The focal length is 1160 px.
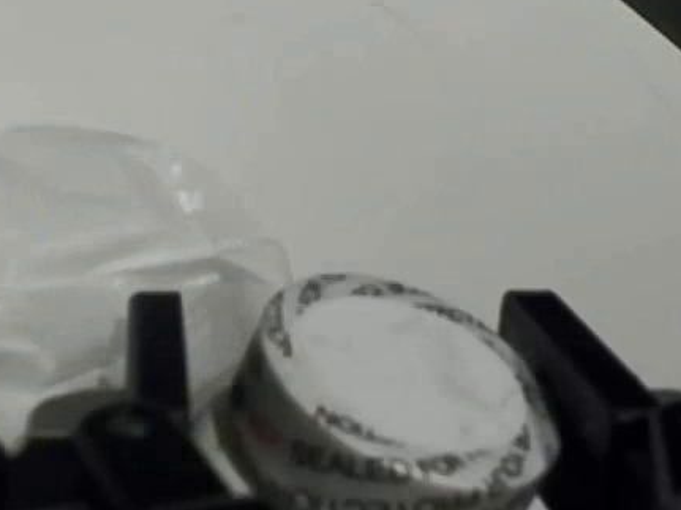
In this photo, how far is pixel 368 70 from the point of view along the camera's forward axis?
347 mm

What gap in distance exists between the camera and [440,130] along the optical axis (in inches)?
13.98

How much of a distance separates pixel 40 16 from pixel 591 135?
0.212m

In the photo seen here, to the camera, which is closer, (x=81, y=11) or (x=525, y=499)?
(x=525, y=499)

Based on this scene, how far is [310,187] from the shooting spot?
0.304 m

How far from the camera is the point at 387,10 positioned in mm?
370

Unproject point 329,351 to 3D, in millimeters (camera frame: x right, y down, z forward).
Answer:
(-2, 12, 150)

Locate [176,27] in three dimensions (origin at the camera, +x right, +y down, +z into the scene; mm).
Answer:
(-43, -60, 300)

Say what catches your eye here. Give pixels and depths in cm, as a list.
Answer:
- white-capped bottle (410, 386): 14.9 cm

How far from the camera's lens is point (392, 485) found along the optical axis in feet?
0.454

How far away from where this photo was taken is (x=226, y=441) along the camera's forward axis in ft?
0.499

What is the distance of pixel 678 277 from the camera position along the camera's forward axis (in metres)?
0.399

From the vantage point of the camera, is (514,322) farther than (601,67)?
No

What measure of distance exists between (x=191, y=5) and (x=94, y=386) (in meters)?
0.159

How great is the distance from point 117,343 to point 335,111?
162 mm

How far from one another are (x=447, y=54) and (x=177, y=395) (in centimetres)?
26.4

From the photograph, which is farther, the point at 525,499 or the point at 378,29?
the point at 378,29

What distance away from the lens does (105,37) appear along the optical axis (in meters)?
0.280
